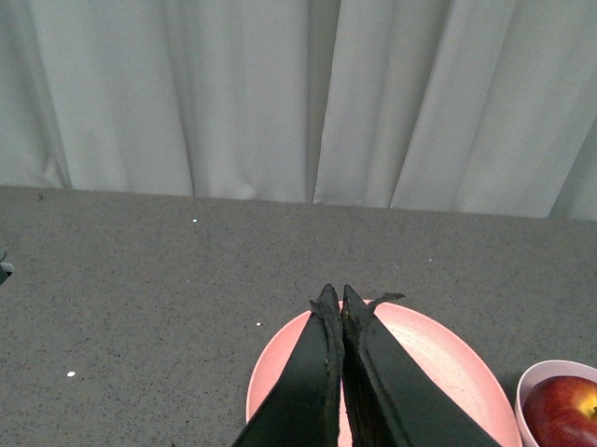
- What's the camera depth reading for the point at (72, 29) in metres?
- About 0.476 m
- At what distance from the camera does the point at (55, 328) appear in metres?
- About 0.398 m
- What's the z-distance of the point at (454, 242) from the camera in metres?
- About 0.554 m
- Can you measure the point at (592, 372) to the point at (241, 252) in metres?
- About 0.396 m
